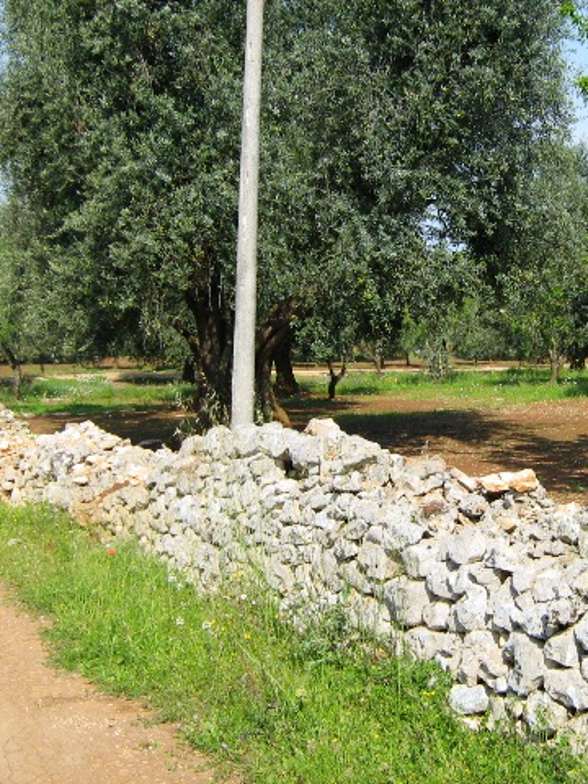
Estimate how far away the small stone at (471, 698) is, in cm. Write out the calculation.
Edge pixels: (448, 700), (489, 700)
Actual size ≈ 21.7 cm
Apparent size = 489 - 448 = 41 px
Focal length ≈ 930 px
Distance = focal length × actual size / apparent size = 930 × 21.7 / 41 = 492.2 cm
